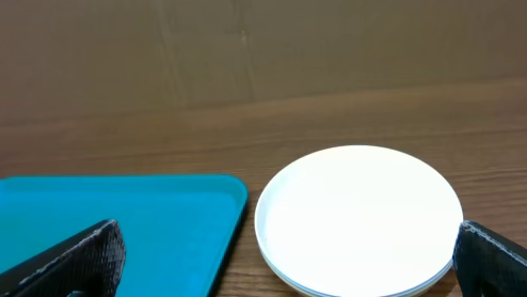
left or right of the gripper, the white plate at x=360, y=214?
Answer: right
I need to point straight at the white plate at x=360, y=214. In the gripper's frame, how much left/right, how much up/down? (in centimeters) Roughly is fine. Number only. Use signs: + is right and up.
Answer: 7, -17
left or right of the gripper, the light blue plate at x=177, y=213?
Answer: left
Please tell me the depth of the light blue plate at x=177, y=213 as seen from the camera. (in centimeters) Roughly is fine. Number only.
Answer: 39
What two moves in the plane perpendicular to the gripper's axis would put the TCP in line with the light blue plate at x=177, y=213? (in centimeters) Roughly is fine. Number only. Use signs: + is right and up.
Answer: -13, -20
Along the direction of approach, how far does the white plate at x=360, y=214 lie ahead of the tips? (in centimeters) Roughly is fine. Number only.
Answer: 20
